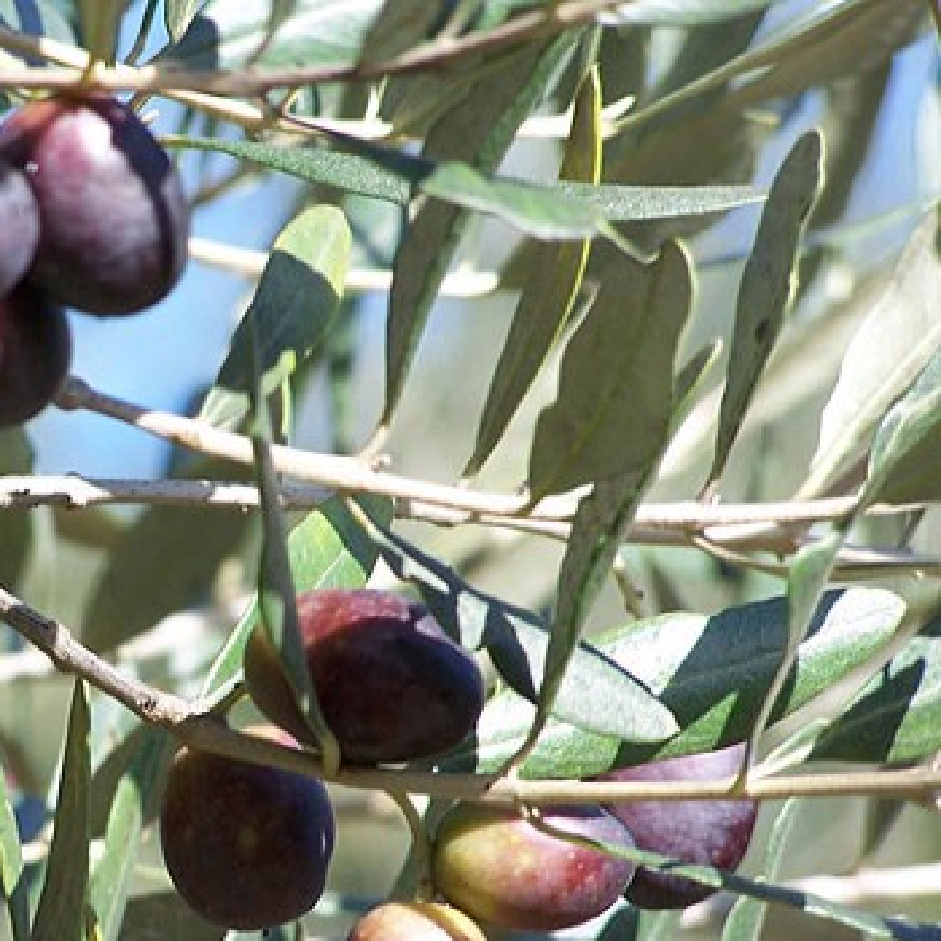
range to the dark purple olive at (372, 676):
0.306 meters
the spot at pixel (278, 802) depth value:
0.324 meters
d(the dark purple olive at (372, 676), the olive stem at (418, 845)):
0.040 meters
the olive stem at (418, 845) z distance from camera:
0.341 meters
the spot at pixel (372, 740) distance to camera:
0.306 meters
